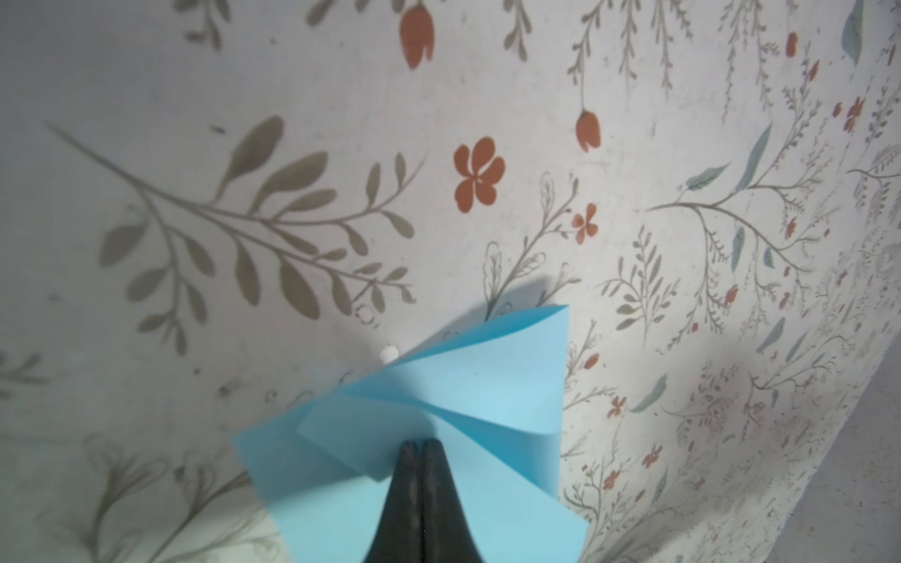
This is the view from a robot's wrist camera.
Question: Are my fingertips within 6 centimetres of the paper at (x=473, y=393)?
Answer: Yes

